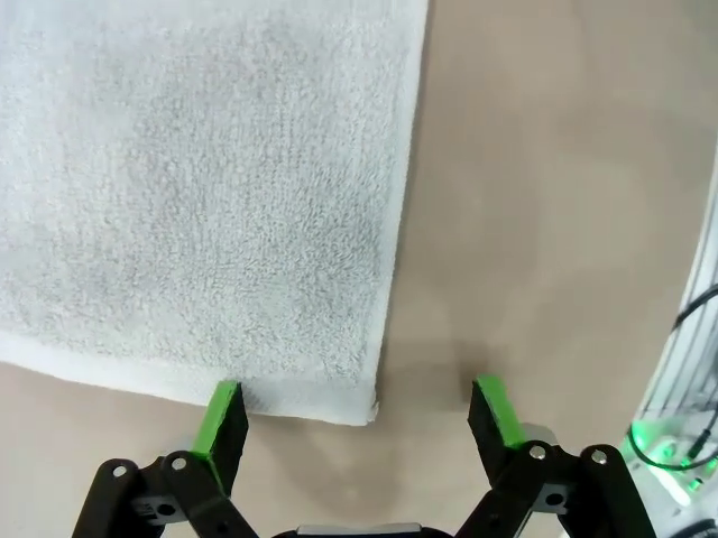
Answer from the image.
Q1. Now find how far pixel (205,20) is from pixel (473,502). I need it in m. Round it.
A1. 0.22 meters

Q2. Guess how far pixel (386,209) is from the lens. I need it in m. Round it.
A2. 0.12 meters

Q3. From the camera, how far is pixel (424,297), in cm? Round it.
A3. 13 centimeters

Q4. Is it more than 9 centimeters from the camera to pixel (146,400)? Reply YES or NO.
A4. YES

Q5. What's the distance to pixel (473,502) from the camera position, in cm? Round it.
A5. 17 centimeters

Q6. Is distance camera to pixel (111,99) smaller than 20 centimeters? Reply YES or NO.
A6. YES

